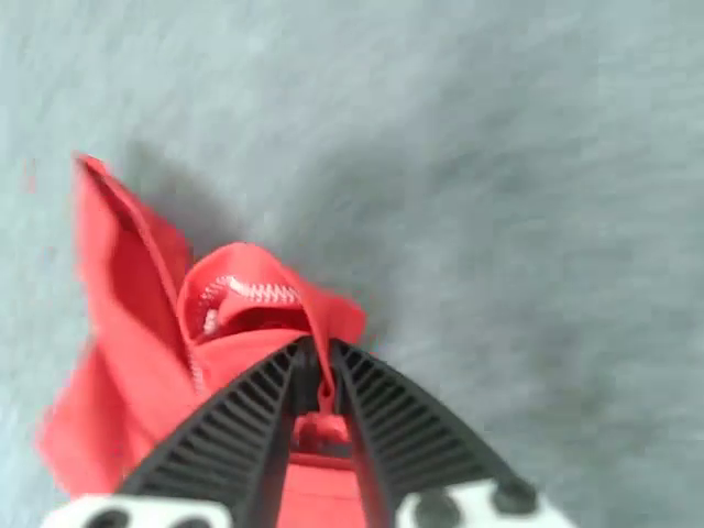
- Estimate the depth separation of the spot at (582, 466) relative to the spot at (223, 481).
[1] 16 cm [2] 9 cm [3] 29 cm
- [1] 16 cm
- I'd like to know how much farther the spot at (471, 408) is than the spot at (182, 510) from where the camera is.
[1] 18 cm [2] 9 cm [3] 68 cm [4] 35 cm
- [1] 18 cm
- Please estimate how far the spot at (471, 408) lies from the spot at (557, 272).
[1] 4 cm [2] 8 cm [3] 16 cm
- [2] 8 cm
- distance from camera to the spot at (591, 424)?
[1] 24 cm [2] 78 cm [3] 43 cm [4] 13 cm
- [1] 24 cm
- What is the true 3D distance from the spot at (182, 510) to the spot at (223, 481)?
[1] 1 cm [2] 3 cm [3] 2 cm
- [1] 1 cm
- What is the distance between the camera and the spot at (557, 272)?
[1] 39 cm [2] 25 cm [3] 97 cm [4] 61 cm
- [2] 25 cm
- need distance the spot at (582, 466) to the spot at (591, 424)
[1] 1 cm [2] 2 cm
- [2] 2 cm
